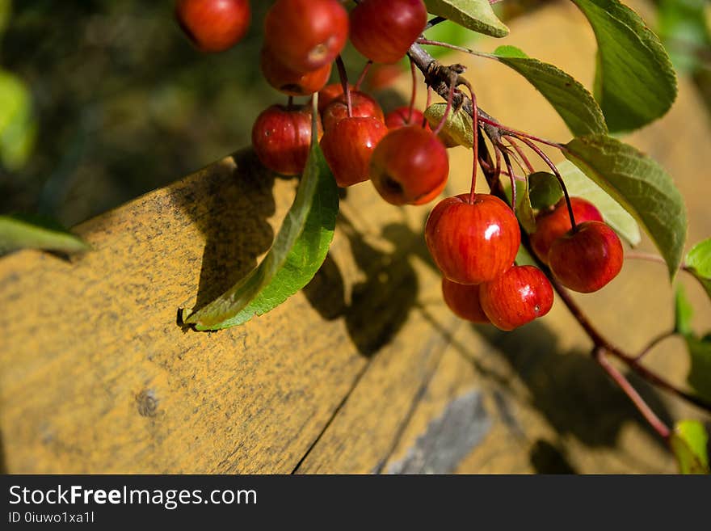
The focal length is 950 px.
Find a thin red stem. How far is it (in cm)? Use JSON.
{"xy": [557, 175], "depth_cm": 22.3}
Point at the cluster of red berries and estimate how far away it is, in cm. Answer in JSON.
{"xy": [496, 247], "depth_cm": 20.9}
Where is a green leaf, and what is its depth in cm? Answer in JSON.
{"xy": [283, 253], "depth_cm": 19.4}
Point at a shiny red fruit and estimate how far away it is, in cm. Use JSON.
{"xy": [472, 238], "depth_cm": 20.7}
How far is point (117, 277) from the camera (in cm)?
20.5
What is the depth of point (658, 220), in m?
0.199
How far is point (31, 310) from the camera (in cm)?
19.1
